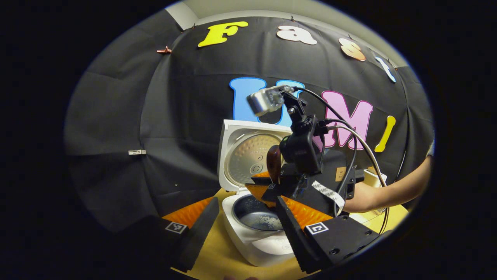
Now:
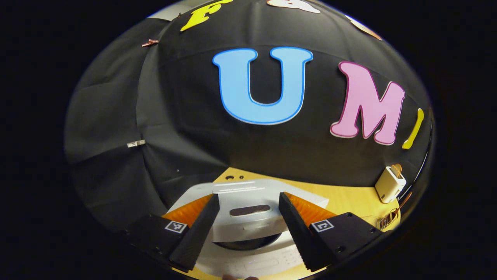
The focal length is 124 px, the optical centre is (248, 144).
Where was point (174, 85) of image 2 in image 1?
[186, 101]
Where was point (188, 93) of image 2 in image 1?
[199, 111]
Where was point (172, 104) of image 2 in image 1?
[180, 118]
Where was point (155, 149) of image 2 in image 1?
[155, 161]
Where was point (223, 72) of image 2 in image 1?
[237, 97]
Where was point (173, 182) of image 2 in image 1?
[170, 196]
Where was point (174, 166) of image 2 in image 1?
[173, 180]
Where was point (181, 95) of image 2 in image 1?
[192, 111]
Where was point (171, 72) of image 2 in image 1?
[184, 88]
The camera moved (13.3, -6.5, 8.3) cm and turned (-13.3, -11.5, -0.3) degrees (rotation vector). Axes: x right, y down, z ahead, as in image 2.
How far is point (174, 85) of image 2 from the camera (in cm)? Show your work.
In image 1: (186, 101)
Lens distortion: too large to triangulate
Depth ≈ 44.1 cm
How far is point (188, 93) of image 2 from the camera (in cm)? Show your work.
In image 1: (199, 111)
Lens distortion: too large to triangulate
Depth ≈ 44.8 cm
